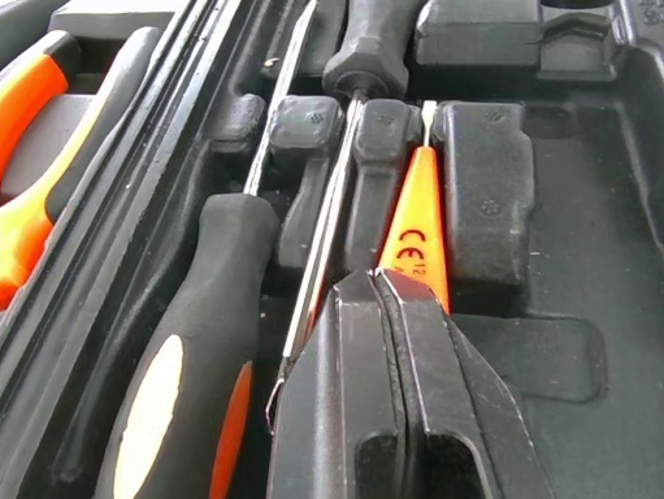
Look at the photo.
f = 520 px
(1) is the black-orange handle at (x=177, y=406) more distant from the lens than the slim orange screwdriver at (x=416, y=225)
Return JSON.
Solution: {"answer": false}
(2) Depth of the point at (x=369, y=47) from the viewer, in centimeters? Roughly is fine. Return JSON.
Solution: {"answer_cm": 14}
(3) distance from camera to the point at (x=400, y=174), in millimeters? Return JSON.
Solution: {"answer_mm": 127}
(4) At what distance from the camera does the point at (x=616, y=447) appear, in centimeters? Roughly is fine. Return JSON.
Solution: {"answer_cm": 10}
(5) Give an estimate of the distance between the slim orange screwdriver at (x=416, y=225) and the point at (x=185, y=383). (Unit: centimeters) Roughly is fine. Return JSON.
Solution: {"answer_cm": 6}
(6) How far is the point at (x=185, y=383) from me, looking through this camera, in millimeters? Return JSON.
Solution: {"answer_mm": 97}
